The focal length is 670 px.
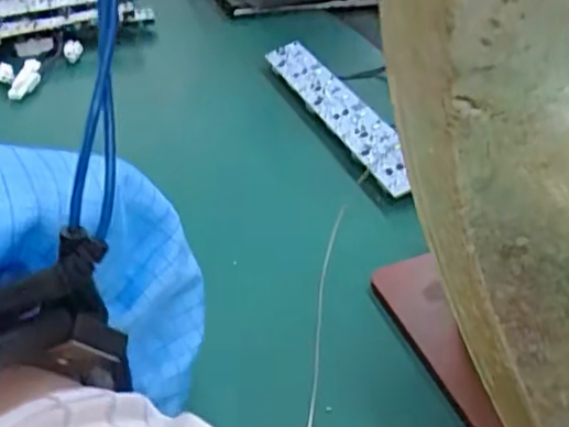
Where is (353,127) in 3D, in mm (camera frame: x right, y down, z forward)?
(36, -45, 350)

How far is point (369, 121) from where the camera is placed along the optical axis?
1.130 feet

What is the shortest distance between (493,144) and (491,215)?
0.016 m

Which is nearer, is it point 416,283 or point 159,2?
point 416,283

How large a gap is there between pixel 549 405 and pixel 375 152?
0.679ft

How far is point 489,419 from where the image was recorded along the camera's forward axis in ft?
0.612

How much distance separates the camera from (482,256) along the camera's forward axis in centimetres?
12.5

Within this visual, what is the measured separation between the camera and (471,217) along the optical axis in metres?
0.120

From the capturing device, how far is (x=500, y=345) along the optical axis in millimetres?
133

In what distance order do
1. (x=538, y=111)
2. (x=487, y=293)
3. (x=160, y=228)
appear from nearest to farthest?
(x=538, y=111), (x=487, y=293), (x=160, y=228)

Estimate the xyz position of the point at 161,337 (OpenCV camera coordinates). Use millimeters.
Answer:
(-34, 34, 187)

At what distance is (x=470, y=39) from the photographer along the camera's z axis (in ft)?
0.310

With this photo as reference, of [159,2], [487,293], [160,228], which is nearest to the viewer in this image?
[487,293]

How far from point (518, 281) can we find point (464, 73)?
0.047 metres

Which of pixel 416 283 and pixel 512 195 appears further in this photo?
pixel 416 283

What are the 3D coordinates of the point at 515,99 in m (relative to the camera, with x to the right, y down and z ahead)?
(0.036, -0.018, 0.103)

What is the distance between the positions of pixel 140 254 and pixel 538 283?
0.327 ft

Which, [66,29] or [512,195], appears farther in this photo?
[66,29]

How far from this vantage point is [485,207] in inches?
4.65

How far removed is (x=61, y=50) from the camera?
486 mm

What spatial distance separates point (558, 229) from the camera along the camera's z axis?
120 mm
